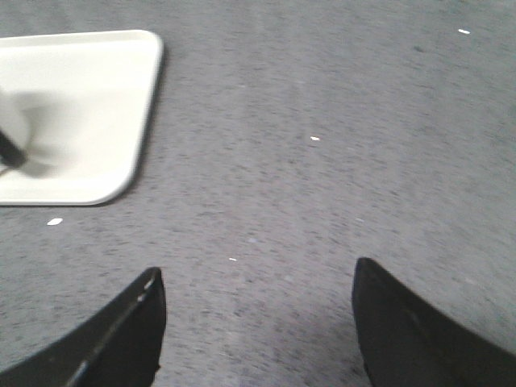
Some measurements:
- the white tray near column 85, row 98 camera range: 40.4cm
